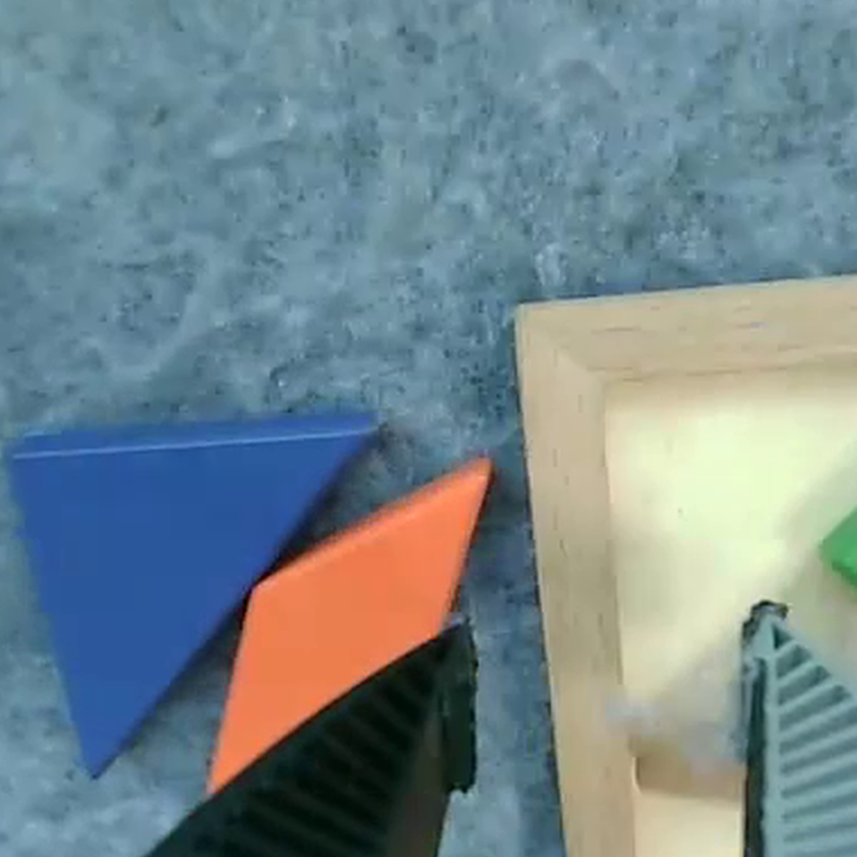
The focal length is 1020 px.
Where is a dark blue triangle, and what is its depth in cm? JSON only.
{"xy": [148, 529], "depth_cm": 12.8}
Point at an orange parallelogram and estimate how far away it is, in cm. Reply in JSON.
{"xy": [352, 617], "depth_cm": 13.1}
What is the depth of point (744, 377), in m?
0.13
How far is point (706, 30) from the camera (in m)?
0.12
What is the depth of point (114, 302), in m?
0.13
